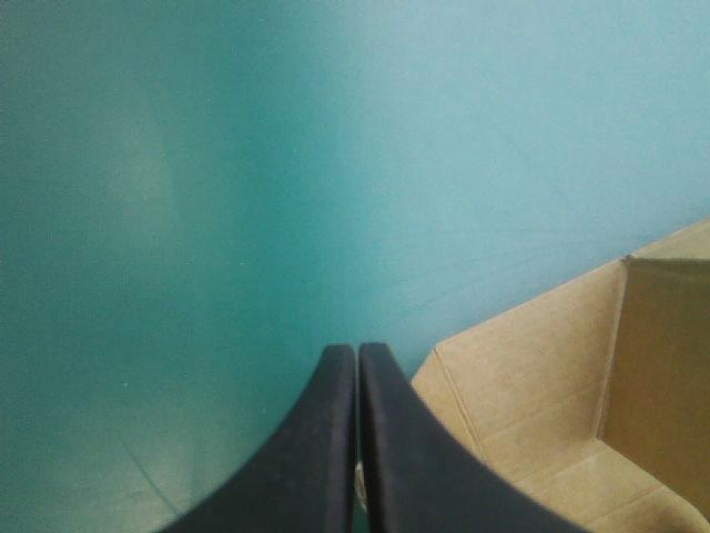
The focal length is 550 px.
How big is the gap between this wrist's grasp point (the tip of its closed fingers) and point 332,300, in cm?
18.2

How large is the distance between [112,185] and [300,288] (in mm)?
121

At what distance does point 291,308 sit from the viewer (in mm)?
301

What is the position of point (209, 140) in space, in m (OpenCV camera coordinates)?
(-0.081, -0.057, 0.315)

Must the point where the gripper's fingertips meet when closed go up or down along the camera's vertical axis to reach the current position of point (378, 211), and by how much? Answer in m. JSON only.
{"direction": "up", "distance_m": 0.047}

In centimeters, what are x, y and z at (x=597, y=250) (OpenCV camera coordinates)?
(13.7, 0.6, 30.6)

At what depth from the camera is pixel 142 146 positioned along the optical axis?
314 mm

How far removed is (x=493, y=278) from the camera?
30.3 centimetres

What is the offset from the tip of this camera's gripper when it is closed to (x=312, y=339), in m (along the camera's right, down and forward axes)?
(-0.022, 0.023, 0.177)

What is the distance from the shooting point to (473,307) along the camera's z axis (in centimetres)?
30.0

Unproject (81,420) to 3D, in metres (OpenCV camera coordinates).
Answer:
(-0.141, 0.095, 0.290)

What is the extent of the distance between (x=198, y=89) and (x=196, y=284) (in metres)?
0.113

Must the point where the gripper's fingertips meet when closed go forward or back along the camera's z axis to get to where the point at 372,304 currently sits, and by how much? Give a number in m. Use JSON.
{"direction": "forward", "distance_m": 0.181}

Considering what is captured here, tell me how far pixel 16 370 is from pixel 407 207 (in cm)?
23.0

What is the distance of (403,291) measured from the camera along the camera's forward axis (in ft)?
0.993

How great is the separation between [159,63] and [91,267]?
123mm

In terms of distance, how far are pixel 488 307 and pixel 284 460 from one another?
241 mm

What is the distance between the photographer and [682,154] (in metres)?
0.314

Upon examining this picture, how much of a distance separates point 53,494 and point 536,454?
24.5 cm

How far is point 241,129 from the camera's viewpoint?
316 mm

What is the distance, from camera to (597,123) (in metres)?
0.319

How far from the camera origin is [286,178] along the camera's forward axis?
1.026ft
